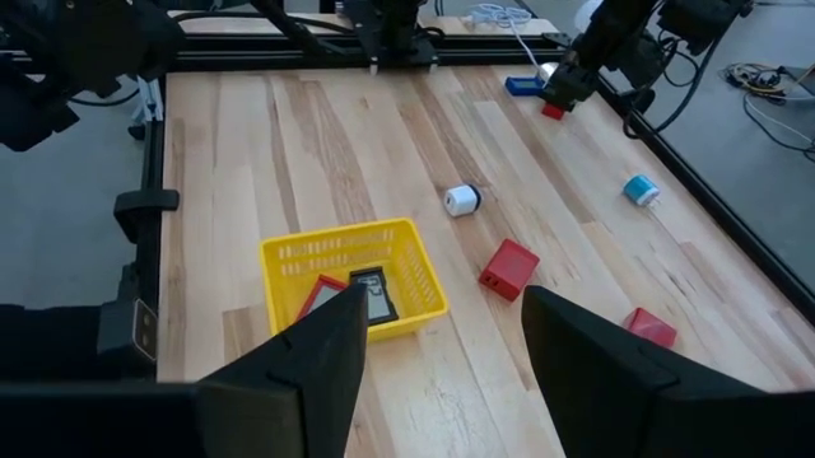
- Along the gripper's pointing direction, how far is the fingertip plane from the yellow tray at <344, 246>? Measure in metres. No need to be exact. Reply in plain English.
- The axial distance from the jaws to the yellow tray at <344, 246> is 0.29 m.
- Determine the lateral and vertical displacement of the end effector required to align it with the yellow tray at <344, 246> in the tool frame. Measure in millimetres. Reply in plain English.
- To line the gripper up with the yellow tray at <344, 246> in its own frame, it should move 77 mm to the left and 105 mm down.
